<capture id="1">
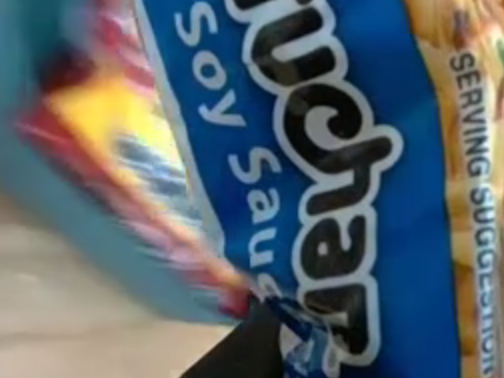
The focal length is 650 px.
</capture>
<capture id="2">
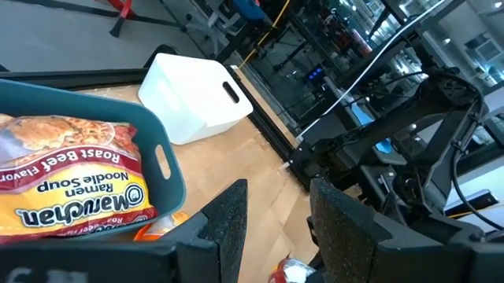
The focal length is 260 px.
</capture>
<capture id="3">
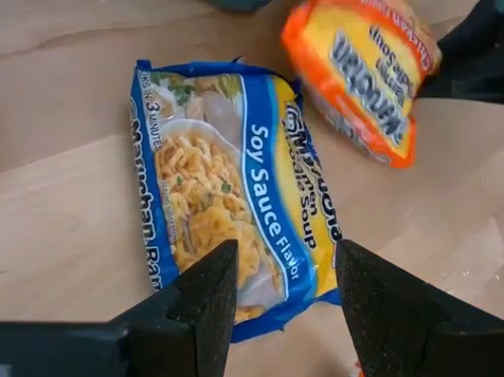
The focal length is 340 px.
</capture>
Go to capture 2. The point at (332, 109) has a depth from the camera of 1.063 meters.
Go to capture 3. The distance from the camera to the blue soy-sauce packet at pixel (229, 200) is 0.152 meters.
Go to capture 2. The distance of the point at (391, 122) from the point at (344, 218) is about 0.571 meters.
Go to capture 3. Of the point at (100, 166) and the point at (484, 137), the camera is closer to the point at (100, 166).
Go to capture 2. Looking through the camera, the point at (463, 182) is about 2.782 meters away.
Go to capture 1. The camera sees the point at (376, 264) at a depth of 0.060 meters.
